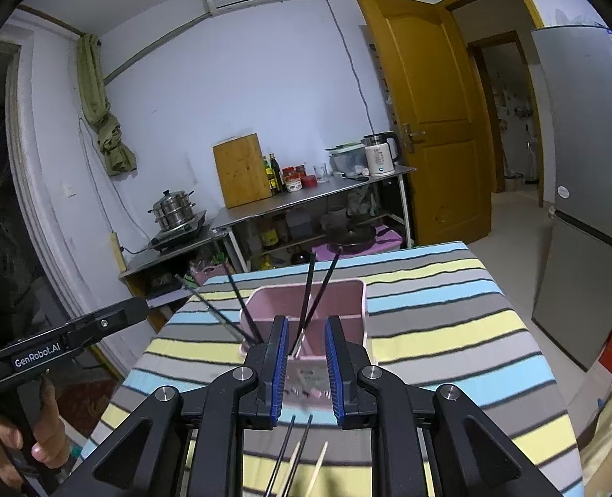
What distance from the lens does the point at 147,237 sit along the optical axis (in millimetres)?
1615

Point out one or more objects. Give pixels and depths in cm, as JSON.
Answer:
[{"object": "loose chopsticks", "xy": [294, 467], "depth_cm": 21.1}, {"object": "holder", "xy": [306, 376], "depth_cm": 25.8}]

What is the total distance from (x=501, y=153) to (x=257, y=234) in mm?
3076

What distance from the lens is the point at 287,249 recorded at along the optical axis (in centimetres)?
177.1

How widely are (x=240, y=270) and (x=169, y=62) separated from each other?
1.555m

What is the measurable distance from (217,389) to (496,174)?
3.493 metres

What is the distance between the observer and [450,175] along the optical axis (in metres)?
1.522

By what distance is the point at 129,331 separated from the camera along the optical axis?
1.161 m

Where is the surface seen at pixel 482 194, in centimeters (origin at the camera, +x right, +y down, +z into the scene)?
(138.9, -44.3, 164.2)

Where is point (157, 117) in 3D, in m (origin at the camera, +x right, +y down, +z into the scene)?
(-1.012, -0.913, 1.367)

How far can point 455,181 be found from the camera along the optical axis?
5.077ft

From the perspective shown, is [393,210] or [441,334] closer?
[441,334]

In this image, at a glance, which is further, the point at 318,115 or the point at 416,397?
the point at 318,115

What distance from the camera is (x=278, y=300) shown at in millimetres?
334

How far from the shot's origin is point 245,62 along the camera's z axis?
1.355 meters

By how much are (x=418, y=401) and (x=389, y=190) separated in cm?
171.1

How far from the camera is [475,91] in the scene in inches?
51.69

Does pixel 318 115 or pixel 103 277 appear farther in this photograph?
pixel 318 115
